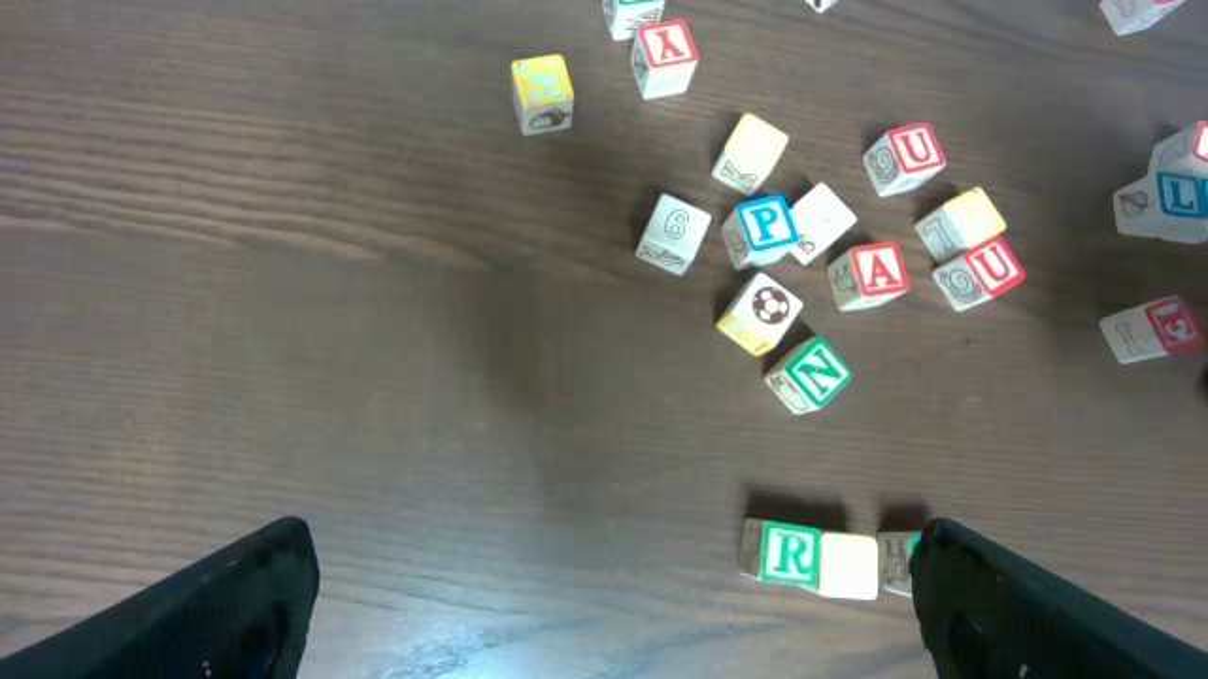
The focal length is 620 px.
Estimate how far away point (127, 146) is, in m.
0.335
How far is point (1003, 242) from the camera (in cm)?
35.5
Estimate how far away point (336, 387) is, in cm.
32.0
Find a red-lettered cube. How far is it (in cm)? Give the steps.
Location: (871, 280)
Opposite edges: (859, 246), (876, 305)
Size in the image = √((876 - 859)² + (305 - 246)²) = 61 px
Actual size ≈ 3.5 cm
Depth = focal length · actual size / size in the image = 620 · 3.5 / 61 = 35.6 cm
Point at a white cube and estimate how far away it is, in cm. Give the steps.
Location: (676, 227)
Opposite edges: (659, 267), (688, 203)
Size in the image = √((688 - 659)² + (267 - 203)²) = 70 px
Actual size ≈ 3.8 cm
Depth = focal length · actual size / size in the image = 620 · 3.8 / 70 = 33.7 cm
